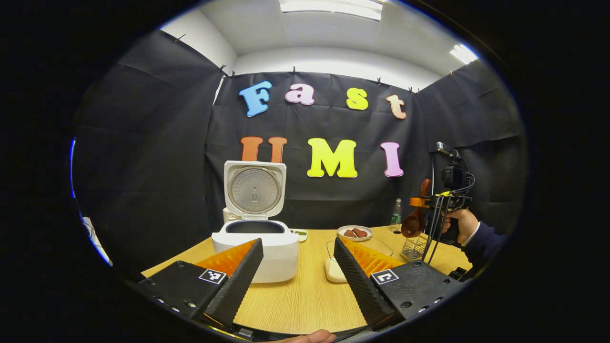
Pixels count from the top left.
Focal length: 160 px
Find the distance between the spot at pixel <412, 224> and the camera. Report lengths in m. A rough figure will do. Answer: around 0.35 metres
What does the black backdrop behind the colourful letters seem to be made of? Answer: It seems to be made of fabric.
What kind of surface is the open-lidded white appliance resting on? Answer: It is resting on a light wood-coloured table.
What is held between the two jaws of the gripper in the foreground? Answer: Nothing, it is empty.
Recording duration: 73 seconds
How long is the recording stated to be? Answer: The recording is stated to be 73 seconds long.
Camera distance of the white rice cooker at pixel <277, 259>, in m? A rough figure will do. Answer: around 0.29 metres
